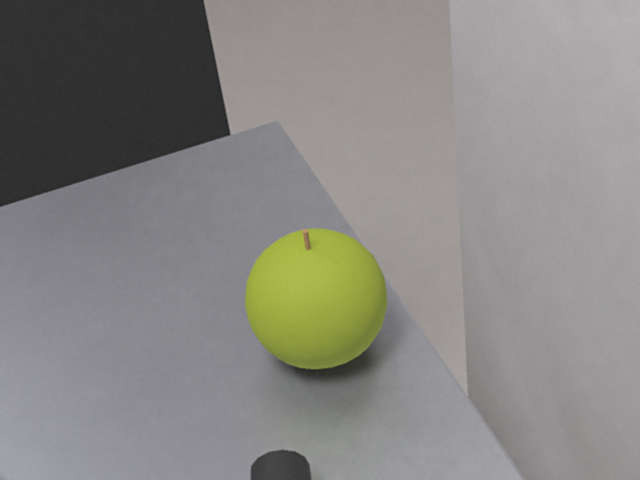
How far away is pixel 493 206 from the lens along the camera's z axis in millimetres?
740

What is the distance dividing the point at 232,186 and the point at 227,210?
2.2 cm

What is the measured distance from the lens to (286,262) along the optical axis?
49.2cm

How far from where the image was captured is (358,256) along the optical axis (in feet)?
1.631

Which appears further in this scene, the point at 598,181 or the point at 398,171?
the point at 398,171

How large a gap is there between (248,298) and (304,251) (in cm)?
3.4

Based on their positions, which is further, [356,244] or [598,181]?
[598,181]

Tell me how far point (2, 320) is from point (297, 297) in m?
0.180

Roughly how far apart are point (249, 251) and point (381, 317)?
116 millimetres

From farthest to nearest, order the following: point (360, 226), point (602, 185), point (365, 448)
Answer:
point (360, 226) > point (602, 185) > point (365, 448)

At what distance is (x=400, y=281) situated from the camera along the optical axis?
5.894 ft

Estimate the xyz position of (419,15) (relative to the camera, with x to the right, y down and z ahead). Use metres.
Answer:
(0.220, -0.496, 2.461)

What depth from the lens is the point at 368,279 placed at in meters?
0.494

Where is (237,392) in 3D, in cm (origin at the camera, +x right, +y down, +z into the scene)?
(-3.8, 7.1, 51.6)

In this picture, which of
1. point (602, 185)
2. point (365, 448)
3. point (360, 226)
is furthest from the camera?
point (360, 226)

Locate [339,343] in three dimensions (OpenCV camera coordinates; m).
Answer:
(0.009, 0.046, 0.490)

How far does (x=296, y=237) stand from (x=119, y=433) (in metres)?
0.120

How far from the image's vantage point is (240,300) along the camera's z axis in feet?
1.853

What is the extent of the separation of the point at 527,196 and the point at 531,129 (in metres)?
0.052

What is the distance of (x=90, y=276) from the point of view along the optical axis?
594 millimetres

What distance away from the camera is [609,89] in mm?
546

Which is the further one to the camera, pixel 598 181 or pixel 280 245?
pixel 598 181

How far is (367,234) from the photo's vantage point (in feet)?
6.227
